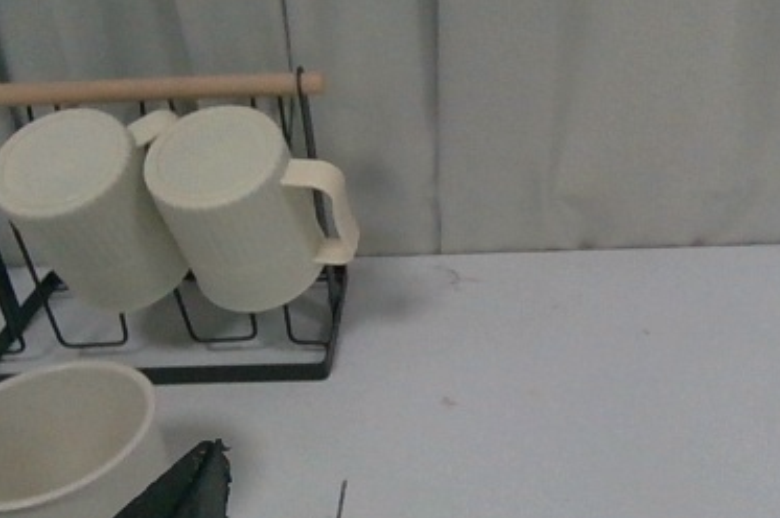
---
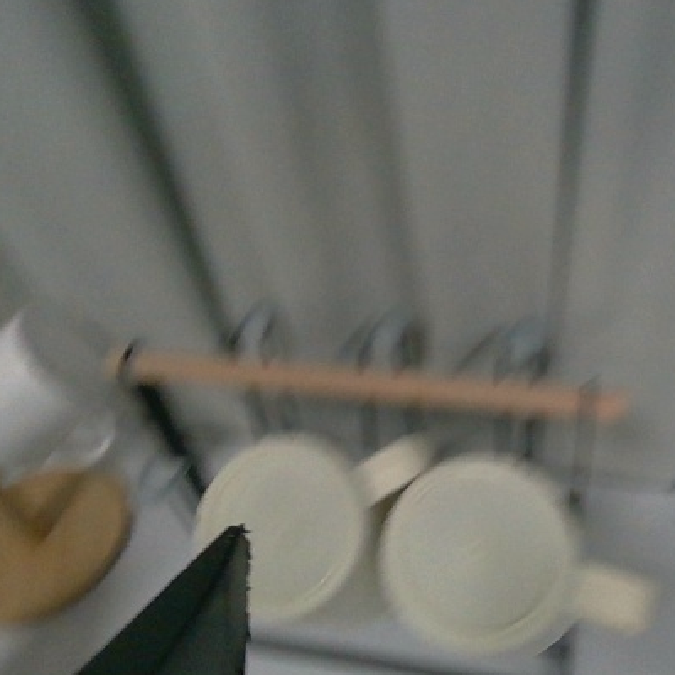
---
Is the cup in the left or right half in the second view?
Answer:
Right.
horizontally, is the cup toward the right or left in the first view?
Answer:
Left.
